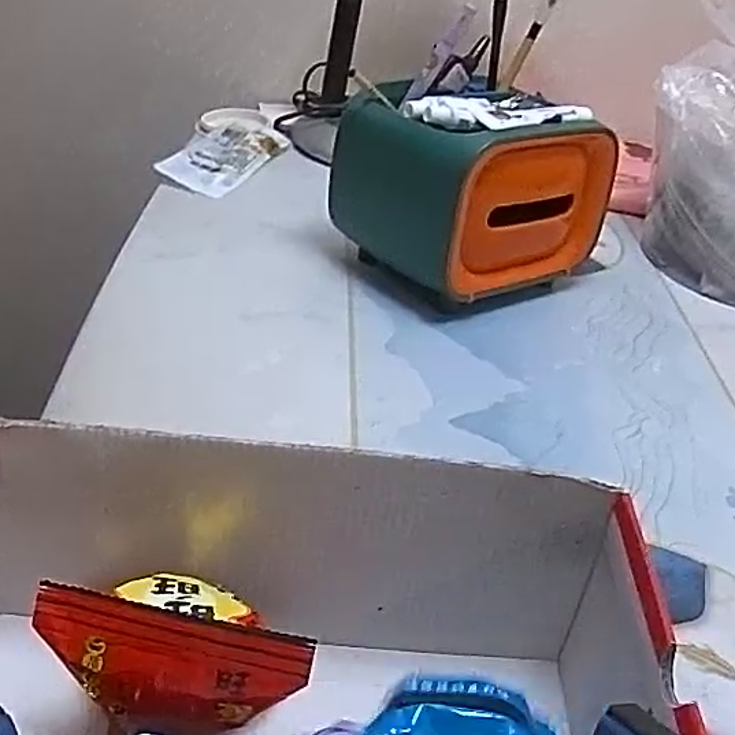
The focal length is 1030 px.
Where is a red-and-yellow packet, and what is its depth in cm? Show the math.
Location: (138, 659)
Edge pixels: (42, 638), (294, 692)
Size in pixels = √((294 − 42)² + (692 − 638)²) = 258 px
True size ≈ 9.8 cm
Distance from the camera = focal length × true size ÷ size in pixels = 1030 × 9.8 ÷ 258 = 39.1 cm
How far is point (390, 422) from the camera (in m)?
0.641
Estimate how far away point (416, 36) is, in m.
1.115
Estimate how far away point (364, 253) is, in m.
0.820
